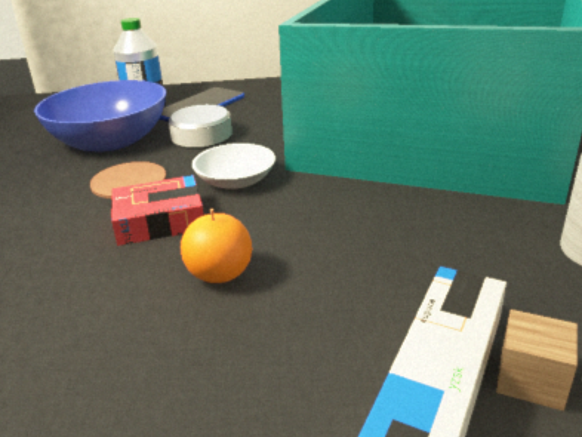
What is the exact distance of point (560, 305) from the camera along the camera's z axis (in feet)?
1.47

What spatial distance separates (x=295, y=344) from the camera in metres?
0.42

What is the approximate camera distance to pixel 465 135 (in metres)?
0.58

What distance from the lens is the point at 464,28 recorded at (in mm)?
529

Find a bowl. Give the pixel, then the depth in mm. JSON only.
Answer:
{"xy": [102, 107], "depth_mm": 827}

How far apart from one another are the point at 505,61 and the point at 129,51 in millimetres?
544

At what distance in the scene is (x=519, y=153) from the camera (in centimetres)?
56.9

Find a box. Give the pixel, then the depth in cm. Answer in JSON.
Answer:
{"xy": [424, 409], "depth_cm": 32.2}

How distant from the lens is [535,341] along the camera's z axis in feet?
1.18

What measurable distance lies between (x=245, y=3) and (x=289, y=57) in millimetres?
652

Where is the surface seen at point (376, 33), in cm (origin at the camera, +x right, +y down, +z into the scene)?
(8.4, -18.4, 55.8)

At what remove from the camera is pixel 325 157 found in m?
0.65

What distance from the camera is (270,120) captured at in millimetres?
821

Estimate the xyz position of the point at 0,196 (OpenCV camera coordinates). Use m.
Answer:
(-0.348, -0.027, 0.647)
